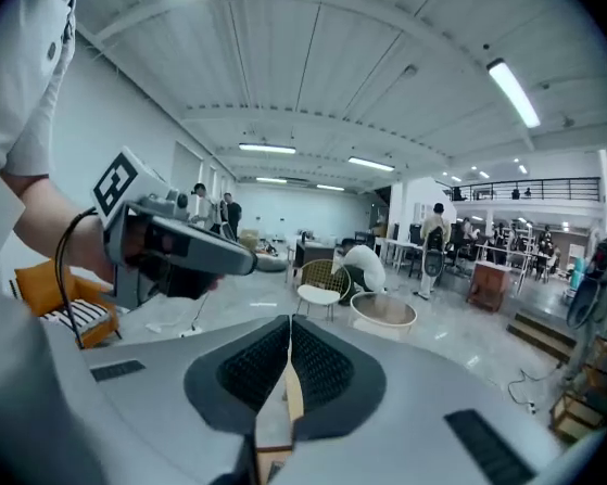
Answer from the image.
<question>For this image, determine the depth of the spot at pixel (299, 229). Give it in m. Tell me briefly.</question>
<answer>Approximately 5.36 m.</answer>
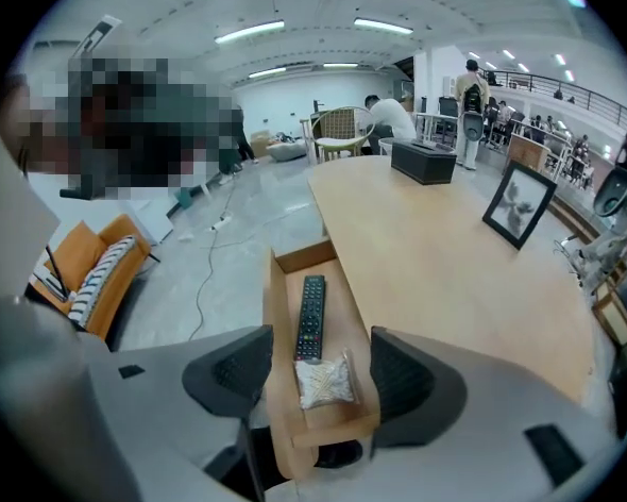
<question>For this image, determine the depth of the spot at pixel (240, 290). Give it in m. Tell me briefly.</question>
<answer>Approximately 0.81 m.</answer>
